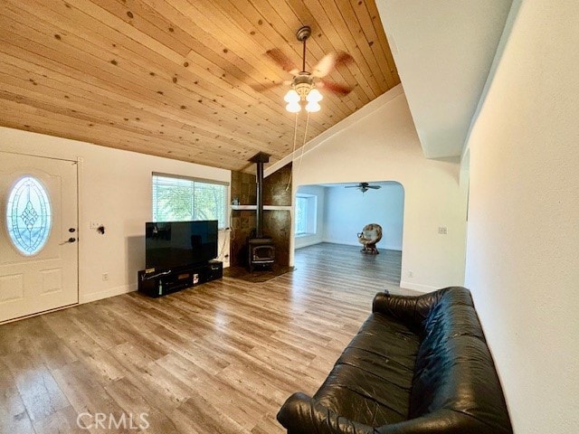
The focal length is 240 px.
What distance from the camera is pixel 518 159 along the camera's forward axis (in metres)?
0.95

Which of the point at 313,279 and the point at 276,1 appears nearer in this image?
the point at 276,1

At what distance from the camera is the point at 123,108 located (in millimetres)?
2895

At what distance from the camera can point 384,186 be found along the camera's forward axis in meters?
8.48

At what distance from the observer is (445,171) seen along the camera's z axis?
4.04m

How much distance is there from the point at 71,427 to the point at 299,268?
447 cm

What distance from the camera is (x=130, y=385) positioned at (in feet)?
6.44

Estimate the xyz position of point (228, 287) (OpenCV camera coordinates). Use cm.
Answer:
(-109, 125, 436)

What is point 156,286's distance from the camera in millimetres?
3787

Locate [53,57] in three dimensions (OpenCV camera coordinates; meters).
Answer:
(-2.04, -1.38, 2.11)

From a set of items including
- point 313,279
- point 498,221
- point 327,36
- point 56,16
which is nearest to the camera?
point 498,221

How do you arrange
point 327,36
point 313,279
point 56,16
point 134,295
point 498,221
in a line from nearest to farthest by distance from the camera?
point 498,221
point 56,16
point 327,36
point 134,295
point 313,279

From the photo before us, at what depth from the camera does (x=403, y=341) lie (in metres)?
2.01

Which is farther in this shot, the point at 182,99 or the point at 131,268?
the point at 131,268

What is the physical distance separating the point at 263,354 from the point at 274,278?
2474 mm

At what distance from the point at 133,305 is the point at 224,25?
364 centimetres

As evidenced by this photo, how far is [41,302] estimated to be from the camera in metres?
3.12

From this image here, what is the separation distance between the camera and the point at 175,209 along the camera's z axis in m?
4.62

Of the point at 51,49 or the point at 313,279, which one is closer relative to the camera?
the point at 51,49

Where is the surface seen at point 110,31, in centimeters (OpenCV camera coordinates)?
(-148, -154, 202)

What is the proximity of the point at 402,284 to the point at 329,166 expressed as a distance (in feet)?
8.79

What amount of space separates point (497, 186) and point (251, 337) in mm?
2576

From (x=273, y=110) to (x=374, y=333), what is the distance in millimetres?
3288
